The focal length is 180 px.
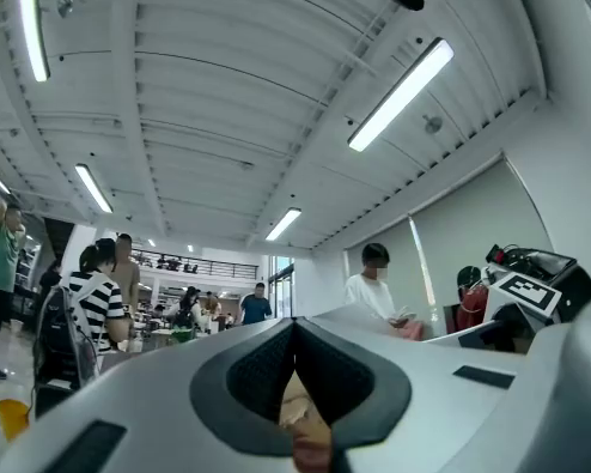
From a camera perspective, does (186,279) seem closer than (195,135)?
No

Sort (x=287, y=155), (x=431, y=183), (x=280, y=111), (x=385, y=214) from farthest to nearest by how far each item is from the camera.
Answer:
(x=385, y=214) → (x=431, y=183) → (x=287, y=155) → (x=280, y=111)

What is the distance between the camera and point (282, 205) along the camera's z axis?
9.748 feet

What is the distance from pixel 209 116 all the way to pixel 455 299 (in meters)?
3.995

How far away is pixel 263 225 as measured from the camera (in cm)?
354.3

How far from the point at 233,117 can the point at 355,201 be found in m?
2.283

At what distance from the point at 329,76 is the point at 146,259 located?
18.312ft

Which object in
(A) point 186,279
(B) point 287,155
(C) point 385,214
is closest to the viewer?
(B) point 287,155

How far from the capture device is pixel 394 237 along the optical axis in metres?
3.158

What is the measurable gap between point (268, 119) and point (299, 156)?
0.551 meters

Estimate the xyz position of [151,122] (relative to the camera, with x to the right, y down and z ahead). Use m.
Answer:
(-1.543, -1.205, 1.409)

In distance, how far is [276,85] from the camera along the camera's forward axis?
128.5 cm

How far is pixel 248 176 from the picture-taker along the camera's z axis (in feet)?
7.689

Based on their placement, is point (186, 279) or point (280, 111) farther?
point (186, 279)

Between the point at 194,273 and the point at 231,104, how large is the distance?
4171 mm

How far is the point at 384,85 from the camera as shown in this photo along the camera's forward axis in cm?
125.3

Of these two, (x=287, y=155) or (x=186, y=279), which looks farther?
(x=186, y=279)

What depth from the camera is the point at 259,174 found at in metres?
2.314

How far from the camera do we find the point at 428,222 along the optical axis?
267.6cm

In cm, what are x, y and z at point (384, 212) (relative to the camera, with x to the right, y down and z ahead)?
(162.1, -42.6, 307.5)

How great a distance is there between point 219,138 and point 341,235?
3.167m

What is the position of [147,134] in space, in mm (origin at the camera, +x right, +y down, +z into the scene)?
(-1684, -1146, 1528)

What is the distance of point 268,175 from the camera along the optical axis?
2.346 metres
